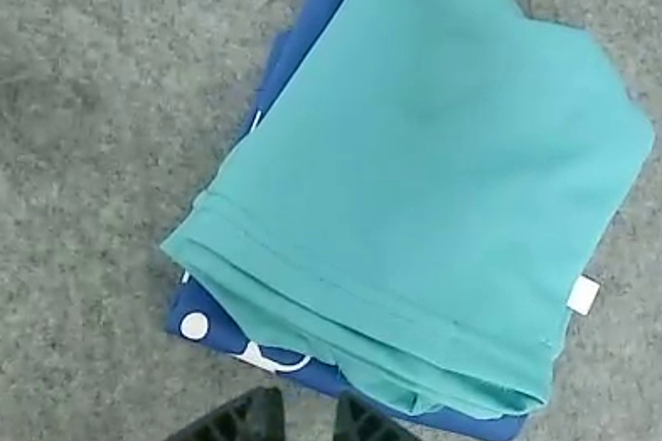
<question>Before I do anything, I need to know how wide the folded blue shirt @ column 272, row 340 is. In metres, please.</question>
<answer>About 0.132 metres, judging by the image.</answer>
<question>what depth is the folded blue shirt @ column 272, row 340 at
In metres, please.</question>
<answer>The folded blue shirt @ column 272, row 340 sits about 0.274 metres away.</answer>
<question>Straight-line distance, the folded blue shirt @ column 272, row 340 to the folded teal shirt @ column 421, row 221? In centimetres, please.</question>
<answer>About 7.0 centimetres.</answer>
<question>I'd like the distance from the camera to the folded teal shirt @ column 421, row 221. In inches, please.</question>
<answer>Roughly 11.1 inches.</answer>
